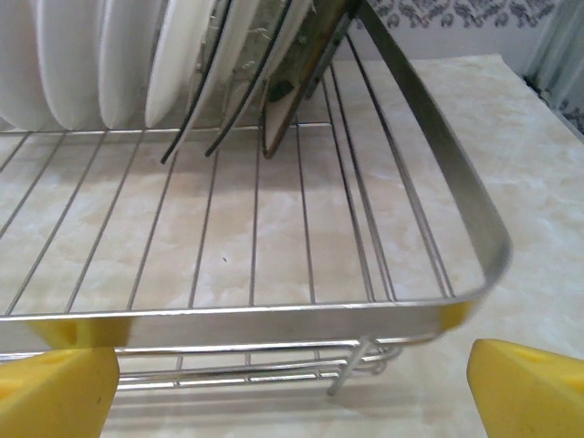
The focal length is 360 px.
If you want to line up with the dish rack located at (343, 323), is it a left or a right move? right
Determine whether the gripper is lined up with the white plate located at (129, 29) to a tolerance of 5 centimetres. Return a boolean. false
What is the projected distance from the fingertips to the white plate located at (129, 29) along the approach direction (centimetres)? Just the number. 16.3
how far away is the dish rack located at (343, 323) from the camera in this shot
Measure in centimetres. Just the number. 9.2
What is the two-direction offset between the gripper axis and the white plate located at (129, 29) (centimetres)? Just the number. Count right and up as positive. -9.3, 8.4
